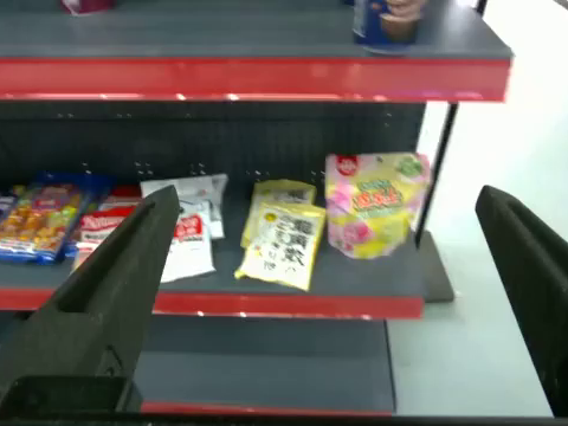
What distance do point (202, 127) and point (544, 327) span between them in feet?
2.56

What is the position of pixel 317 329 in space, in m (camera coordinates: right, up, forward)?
(0.098, -0.324, 1.078)

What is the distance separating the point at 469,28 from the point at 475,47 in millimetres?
59

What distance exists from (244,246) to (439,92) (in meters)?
0.48

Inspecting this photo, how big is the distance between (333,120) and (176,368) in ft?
2.44

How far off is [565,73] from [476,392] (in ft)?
6.56

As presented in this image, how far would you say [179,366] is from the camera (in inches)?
40.50

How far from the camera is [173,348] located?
1062 millimetres

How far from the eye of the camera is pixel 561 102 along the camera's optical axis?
2.01 meters

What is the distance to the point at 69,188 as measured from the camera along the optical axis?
34.04 inches

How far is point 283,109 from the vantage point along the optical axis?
0.77 m

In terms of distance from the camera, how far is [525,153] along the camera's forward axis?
1789 mm

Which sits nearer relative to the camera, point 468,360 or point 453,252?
point 468,360

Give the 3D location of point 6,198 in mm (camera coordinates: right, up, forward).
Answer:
(-607, 32, 882)

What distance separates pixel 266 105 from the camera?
0.77 m

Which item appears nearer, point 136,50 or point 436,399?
point 136,50

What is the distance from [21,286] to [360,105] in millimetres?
712

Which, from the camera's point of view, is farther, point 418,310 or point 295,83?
point 418,310

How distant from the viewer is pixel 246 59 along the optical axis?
1.274 ft

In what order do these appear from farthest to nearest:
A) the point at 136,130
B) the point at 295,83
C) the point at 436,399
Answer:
the point at 436,399, the point at 136,130, the point at 295,83

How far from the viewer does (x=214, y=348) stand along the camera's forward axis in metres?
1.05

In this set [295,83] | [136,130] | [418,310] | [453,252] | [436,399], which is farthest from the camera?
[453,252]

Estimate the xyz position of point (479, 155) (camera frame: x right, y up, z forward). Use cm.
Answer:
(91.4, 26.5, 178.2)
